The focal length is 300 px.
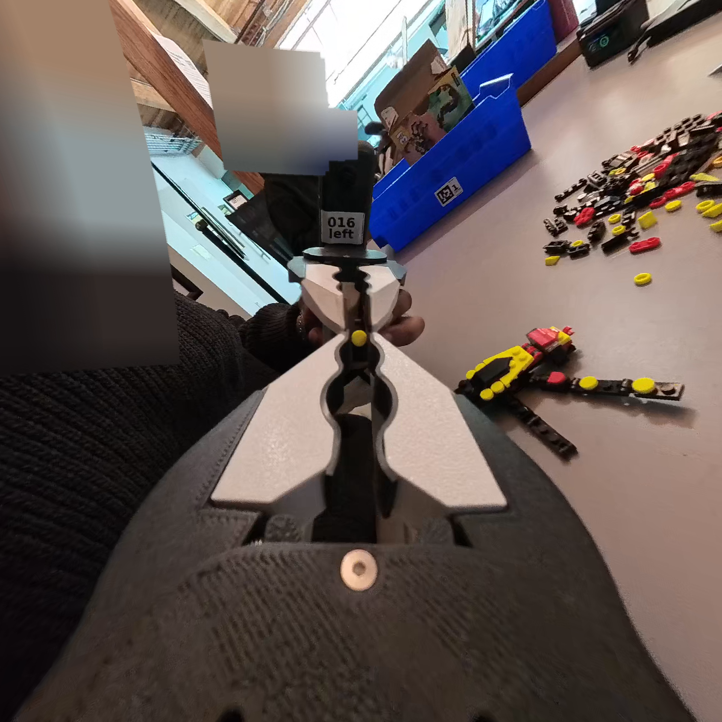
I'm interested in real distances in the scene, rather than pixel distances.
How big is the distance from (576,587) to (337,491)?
16.7 cm

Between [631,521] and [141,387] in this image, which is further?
[141,387]

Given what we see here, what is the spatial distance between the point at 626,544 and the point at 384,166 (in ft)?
3.24

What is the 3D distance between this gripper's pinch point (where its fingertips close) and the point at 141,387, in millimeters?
152

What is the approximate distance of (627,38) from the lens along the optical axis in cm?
47.4

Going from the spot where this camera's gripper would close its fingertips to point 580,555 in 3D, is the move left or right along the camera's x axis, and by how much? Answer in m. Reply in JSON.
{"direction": "right", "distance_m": 0.040}

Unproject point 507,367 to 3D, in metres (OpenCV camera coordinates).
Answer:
(0.095, 0.004, 0.195)

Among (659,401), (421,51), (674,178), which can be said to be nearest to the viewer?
(659,401)

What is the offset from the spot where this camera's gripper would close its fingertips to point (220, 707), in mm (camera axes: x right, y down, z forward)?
(-17, 57, -115)

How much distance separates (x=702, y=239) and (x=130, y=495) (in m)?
0.37

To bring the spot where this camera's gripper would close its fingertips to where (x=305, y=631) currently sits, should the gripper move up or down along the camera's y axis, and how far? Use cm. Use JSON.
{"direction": "down", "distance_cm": 5.3}

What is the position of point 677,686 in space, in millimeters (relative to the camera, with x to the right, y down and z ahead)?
(99, 102, 95)

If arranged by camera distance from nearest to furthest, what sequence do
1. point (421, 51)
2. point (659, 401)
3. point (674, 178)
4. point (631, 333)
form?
point (659, 401), point (631, 333), point (674, 178), point (421, 51)

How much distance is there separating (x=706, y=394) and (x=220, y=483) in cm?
20.0

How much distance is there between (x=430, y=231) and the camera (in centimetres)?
55.2

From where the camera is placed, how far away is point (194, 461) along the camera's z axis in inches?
2.85

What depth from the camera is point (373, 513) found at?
215 millimetres

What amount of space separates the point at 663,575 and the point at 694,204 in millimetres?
241

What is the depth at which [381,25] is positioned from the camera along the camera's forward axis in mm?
4452

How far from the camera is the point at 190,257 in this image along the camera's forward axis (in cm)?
388.6

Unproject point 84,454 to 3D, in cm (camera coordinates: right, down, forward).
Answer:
(-14.8, 5.0, 16.2)

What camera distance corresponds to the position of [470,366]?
254 mm

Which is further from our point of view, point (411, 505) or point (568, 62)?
point (568, 62)

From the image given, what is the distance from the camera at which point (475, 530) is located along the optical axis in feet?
0.20

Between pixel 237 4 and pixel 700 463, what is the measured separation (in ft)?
21.89

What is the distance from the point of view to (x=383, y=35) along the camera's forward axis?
14.909 feet

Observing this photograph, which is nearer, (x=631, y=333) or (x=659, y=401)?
(x=659, y=401)
